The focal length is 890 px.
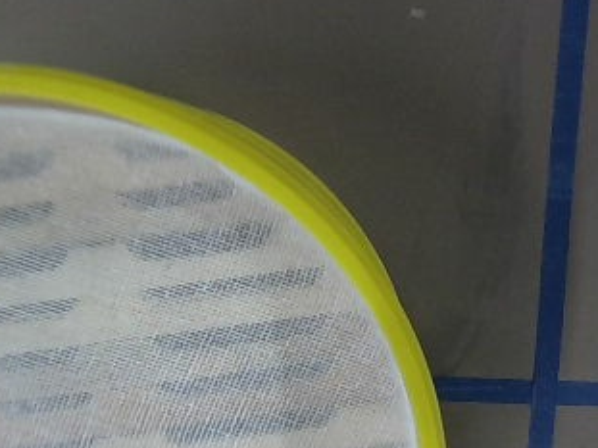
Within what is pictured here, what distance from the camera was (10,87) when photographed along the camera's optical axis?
223 millimetres

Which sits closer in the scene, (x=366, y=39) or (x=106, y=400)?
(x=106, y=400)

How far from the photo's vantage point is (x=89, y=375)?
26.0 cm

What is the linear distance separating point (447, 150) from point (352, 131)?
1.43 inches

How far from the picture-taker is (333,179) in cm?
34.0

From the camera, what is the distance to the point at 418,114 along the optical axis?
13.23 inches

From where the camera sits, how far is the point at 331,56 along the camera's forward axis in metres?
0.336

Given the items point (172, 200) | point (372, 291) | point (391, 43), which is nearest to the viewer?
point (372, 291)

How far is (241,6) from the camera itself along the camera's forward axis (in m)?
0.336

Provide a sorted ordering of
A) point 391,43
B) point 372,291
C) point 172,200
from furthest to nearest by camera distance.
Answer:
1. point 391,43
2. point 172,200
3. point 372,291

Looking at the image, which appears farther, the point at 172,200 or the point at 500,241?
the point at 500,241

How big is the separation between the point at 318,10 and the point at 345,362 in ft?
0.470

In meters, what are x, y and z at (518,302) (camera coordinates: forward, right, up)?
(0.340, 0.085, -0.031)

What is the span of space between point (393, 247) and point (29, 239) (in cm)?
14.0

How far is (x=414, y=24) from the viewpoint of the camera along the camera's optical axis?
33.4 centimetres

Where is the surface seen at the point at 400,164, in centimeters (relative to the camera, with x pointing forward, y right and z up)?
(33.8, 3.9, 2.2)

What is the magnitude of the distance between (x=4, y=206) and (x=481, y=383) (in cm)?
19.0

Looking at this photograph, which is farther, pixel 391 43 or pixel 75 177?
pixel 391 43

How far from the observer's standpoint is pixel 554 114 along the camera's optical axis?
0.334m

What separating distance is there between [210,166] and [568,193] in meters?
0.154

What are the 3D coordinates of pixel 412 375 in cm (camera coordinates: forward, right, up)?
(23.4, 3.0, -4.1)

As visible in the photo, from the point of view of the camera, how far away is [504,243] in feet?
1.111

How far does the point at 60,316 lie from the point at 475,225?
0.160 metres
